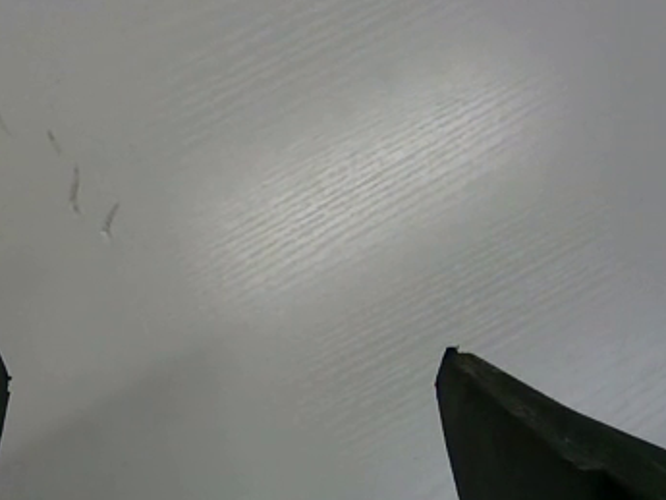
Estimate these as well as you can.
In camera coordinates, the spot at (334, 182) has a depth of 313 millimeters.
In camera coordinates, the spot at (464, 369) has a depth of 135 millimeters.
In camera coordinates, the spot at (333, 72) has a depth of 315 millimeters.
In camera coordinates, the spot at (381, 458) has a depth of 314 millimeters.
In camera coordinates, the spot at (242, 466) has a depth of 298 millimeters.
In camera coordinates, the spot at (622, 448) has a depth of 96 millimeters.
